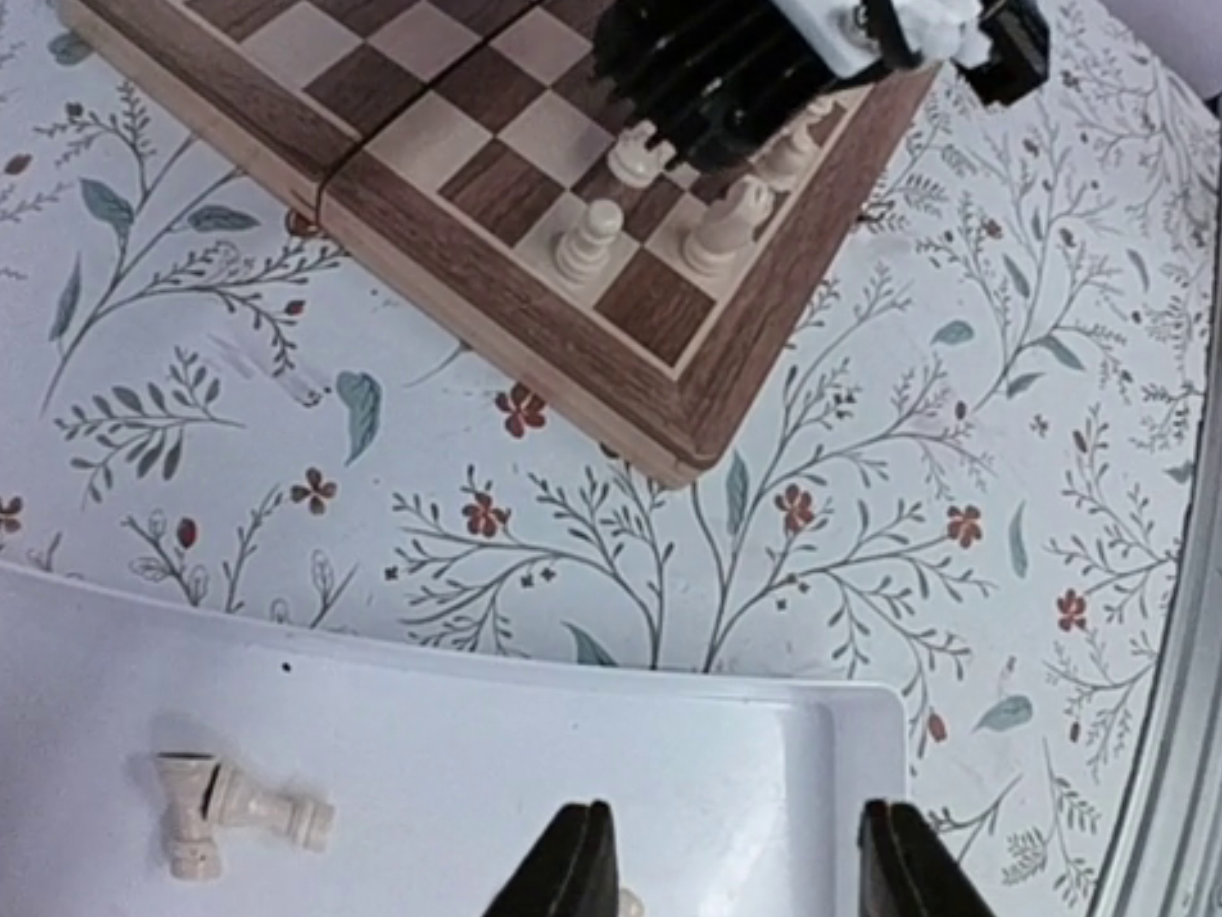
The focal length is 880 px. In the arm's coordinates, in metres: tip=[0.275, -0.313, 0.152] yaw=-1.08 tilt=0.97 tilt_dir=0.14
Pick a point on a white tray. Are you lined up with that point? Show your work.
White tray: at (445, 756)
Spot straight below the gripper: (502, 801)
Offset right in the picture ≈ -0.016 m
Offset up in the picture ≈ 0.011 m
Picture right, in the arm's axes = (cos(yaw), sin(yaw)) = (cos(-1.08), sin(-1.08)) = (0.471, -0.882)
Picture up, in the arm's axes = (-sin(yaw), cos(yaw)) = (0.882, 0.471)
Move = offset right × picture right + offset up × picture up = -0.016 × (0.471, -0.882) + 0.011 × (0.882, 0.471) = (0.002, 0.019) m
New position = tip + move = (0.275, -0.313) + (0.002, 0.019) = (0.277, -0.294) m
Length of the move = √(0.002² + 0.019²) = 0.019 m
Lined up (within 0.02 m)? 0.019 < 0.02, so yes
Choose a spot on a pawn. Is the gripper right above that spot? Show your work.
Pawn: at (581, 247)
Spot straight below the gripper: (502, 801)
Offset right in the picture ≈ 0.003 m
Offset up in the picture ≈ 0.152 m
Picture right, in the arm's axes = (cos(yaw), sin(yaw)) = (cos(-1.08), sin(-1.08)) = (0.471, -0.882)
Picture up, in the arm's axes = (-sin(yaw), cos(yaw)) = (0.882, 0.471)
Move = offset right × picture right + offset up × picture up = 0.003 × (0.471, -0.882) + 0.152 × (0.882, 0.471) = (0.135, 0.069) m
New position = tip + move = (0.275, -0.313) + (0.135, 0.069) = (0.410, -0.244) m
Length of the move = √(0.135² + 0.069²) = 0.152 m
Lined up (within 0.02 m)? 0.152 ≥ 0.02, so no
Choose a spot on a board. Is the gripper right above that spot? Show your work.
Board: at (365, 8)
Spot straight below the gripper: (502, 801)
Offset right in the picture ≈ -0.082 m
Offset up in the picture ≈ 0.238 m
Picture right, in the arm's axes = (cos(yaw), sin(yaw)) = (cos(-1.08), sin(-1.08)) = (0.471, -0.882)
Picture up, in the arm's axes = (-sin(yaw), cos(yaw)) = (0.882, 0.471)
Move = offset right × picture right + offset up × picture up = -0.082 × (0.471, -0.882) + 0.238 × (0.882, 0.471) = (0.171, 0.184) m
New position = tip + move = (0.275, -0.313) + (0.171, 0.184) = (0.446, -0.129) m
Length of the move = √(0.171² + 0.184²) = 0.251 m
Lined up (within 0.02 m)? 0.251 ≥ 0.02, so no
